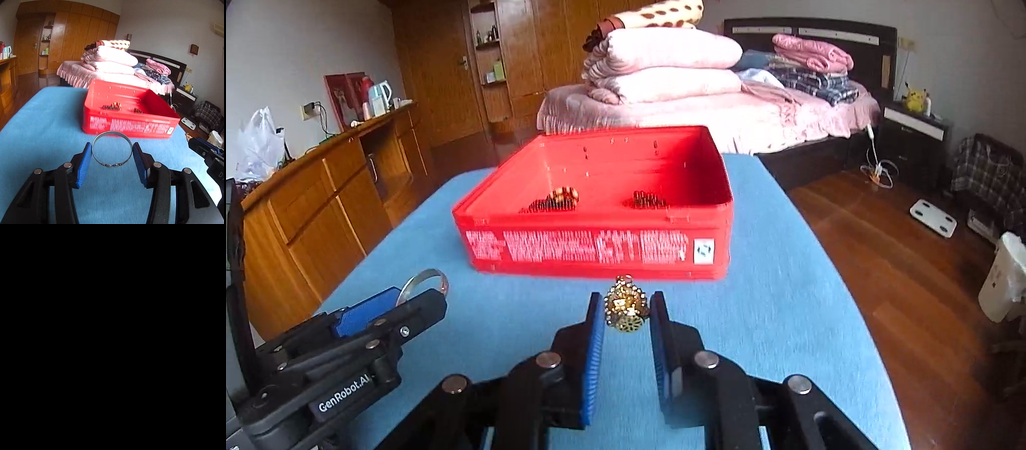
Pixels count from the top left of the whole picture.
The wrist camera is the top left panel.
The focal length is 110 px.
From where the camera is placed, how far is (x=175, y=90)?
6.178 feet

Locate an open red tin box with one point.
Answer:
[129, 110]

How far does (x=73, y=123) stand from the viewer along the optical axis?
253 mm

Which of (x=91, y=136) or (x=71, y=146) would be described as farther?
(x=91, y=136)

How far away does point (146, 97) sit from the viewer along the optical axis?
0.438 m

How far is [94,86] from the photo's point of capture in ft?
1.313

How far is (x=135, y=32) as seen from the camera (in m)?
2.638

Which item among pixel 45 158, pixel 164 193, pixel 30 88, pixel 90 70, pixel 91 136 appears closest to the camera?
pixel 164 193

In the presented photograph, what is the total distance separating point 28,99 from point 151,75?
2121mm

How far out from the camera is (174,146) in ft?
0.796

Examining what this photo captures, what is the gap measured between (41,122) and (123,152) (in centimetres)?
21.4

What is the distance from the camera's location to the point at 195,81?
176.9cm

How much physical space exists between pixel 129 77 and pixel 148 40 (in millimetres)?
2206

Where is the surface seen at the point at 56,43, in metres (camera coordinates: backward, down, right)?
(-2.346, -2.067, -1.640)

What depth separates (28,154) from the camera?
5.68 inches

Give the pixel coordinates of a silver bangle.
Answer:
(112, 149)

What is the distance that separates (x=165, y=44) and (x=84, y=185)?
306.1 centimetres

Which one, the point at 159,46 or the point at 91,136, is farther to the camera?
the point at 159,46

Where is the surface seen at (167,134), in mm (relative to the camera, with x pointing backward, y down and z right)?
(-257, 60, 151)
